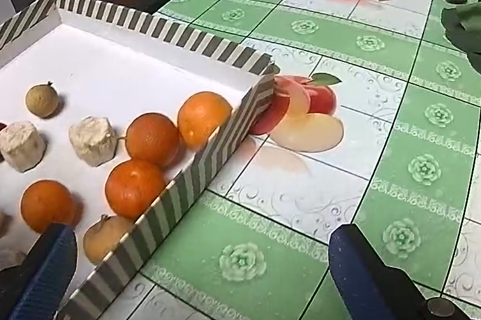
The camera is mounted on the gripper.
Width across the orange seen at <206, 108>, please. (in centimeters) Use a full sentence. The orange seen at <206, 108> is roughly 3.1 cm across.
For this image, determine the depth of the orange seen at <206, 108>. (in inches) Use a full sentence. The depth of the orange seen at <206, 108> is 8.4 in.
